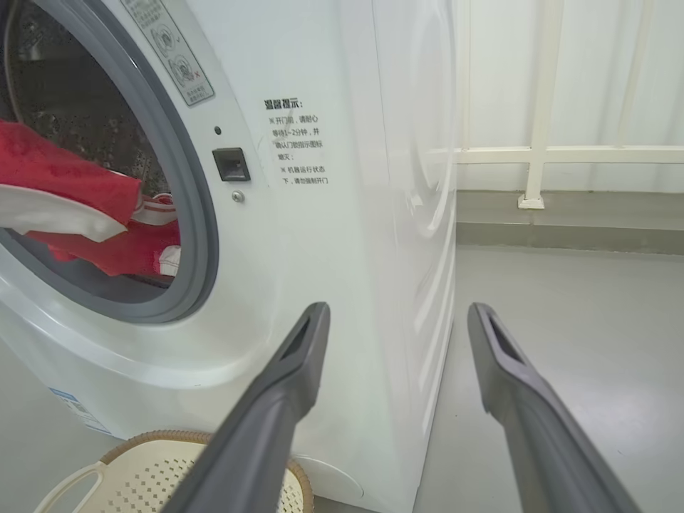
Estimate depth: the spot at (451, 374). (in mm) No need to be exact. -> 602 mm
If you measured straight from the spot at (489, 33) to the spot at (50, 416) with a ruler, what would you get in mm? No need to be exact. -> 1275 mm
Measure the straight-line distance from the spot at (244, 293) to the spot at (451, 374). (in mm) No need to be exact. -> 441 mm
